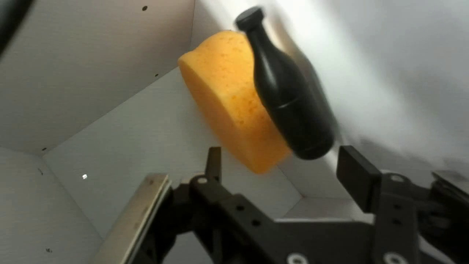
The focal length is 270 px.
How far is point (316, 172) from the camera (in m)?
0.275
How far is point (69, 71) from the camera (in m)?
0.226
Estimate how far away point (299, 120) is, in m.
0.176
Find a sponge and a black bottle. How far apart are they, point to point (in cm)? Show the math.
Sponge: pixel (215, 66), depth ≈ 19.8 cm
Black bottle: pixel (285, 95), depth ≈ 16.6 cm
Gap across the image ≈ 5.2 cm
Depth gap = 19.8 - 16.6 = 3.2 cm
Total distance = sqrt(gap across the image^2 + depth gap^2) = sqrt(5.2^2 + 3.2^2) = 6.1 cm
